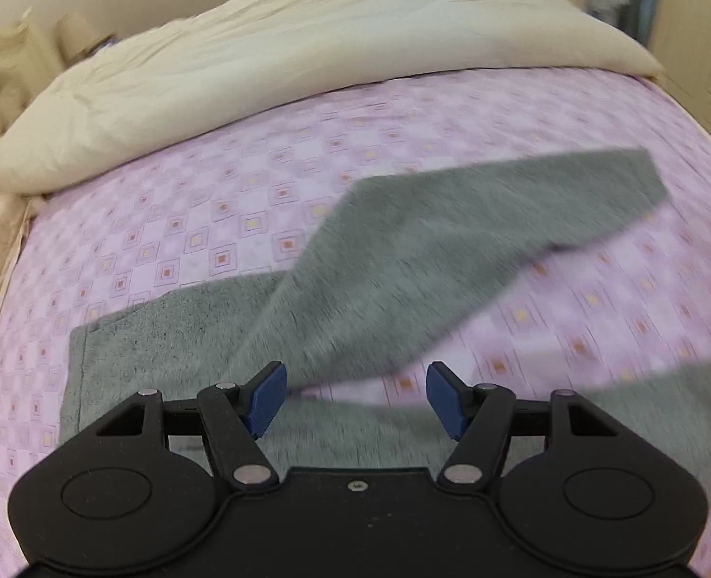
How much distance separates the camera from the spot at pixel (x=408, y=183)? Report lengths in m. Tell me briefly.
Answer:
0.41 m, roughly.
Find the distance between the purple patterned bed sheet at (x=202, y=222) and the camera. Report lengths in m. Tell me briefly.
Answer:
The purple patterned bed sheet at (x=202, y=222) sits about 0.47 m away.
